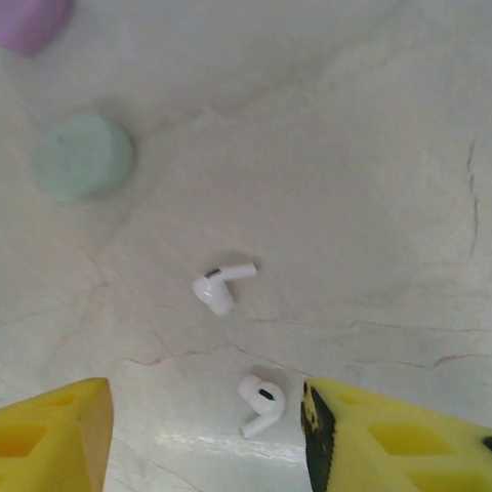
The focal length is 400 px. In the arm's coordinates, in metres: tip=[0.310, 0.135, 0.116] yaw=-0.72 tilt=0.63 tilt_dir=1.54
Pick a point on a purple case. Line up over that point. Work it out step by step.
Purple case: at (26, 21)
Spot straight below the gripper: (299, 325)
Offset right in the picture: about -0.148 m
Offset up in the picture: about 0.168 m
Picture right, in the arm's axes = (cos(yaw), sin(yaw)) = (cos(-0.72), sin(-0.72)) = (0.752, -0.659)
Picture up, in the arm's axes = (-sin(yaw), cos(yaw)) = (0.659, 0.752)
Move = offset right * picture right + offset up * picture up = -0.148 * (0.752, -0.659) + 0.168 * (0.659, 0.752) = (-0.001, 0.224) m
New position = tip + move = (0.310, 0.135) + (-0.001, 0.224) = (0.309, 0.359) m
Length of the move = sqrt((-0.001)^2 + 0.224^2) = 0.224 m
Already lined up (within 0.02 m)? 0.224 >= 0.02, so no
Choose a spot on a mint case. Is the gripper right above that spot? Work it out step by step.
Mint case: at (83, 155)
Spot straight below the gripper: (299, 325)
Offset right in the picture: about -0.104 m
Offset up in the picture: about 0.085 m
Picture right, in the arm's axes = (cos(yaw), sin(yaw)) = (cos(-0.72), sin(-0.72)) = (0.752, -0.659)
Picture up, in the arm's axes = (-sin(yaw), cos(yaw)) = (0.659, 0.752)
Move = offset right * picture right + offset up * picture up = -0.104 * (0.752, -0.659) + 0.085 * (0.659, 0.752) = (-0.022, 0.132) m
New position = tip + move = (0.310, 0.135) + (-0.022, 0.132) = (0.288, 0.267) m
Length of the move = sqrt((-0.022)^2 + 0.132^2) = 0.134 m
Lined up (within 0.02 m)? 0.134 >= 0.02, so no
